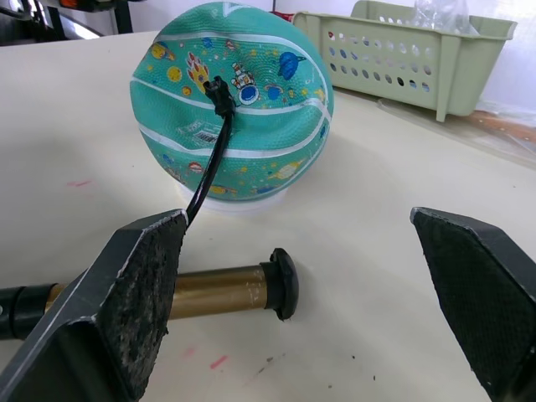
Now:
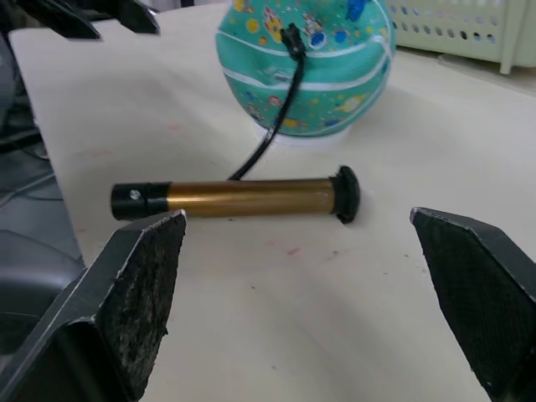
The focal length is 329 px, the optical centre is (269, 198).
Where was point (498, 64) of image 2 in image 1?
[434, 111]
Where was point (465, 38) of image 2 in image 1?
[402, 84]
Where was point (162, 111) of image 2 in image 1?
[71, 162]
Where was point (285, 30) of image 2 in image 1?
[210, 83]
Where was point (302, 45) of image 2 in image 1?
[231, 100]
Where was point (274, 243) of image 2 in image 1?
[195, 351]
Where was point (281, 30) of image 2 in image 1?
[206, 83]
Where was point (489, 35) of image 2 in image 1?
[424, 83]
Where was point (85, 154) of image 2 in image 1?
out of view
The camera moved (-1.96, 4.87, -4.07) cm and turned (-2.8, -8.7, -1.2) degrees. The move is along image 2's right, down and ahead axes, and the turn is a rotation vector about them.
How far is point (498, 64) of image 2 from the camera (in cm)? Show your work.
Same point in image 1: (434, 111)
Lens distortion: small
With the camera's turn undone = (434, 111) rotated by (2.8, 8.7, 1.2) degrees = (508, 89)
Shift in y = 89 - 64 = 25 px
Pixels from centre = 89 - 198 = -109 px
Depth = (focal length * move down - pixels from centre * move ahead) / shift = (329 * 4.87 - (-109) * (-4.07)) / 25 = (1602.23 - 443.63) / 25 = 1158.6 / 25 = 46.3 cm
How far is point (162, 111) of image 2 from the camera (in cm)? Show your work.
Same point in image 1: (71, 162)
Lens distortion: small
With the camera's turn undone = (71, 162) rotated by (2.8, 8.7, 1.2) degrees = (134, 146)
Shift in y = 146 - 111 = 35 px
Pixels from centre = 146 - 198 = -52 px
Depth = (focal length * move down - pixels from centre * move ahead) / shift = (329 * 4.87 - (-52) * (-4.07)) / 35 = (1602.23 - 211.64) / 35 = 1390.59 / 35 = 39.7 cm
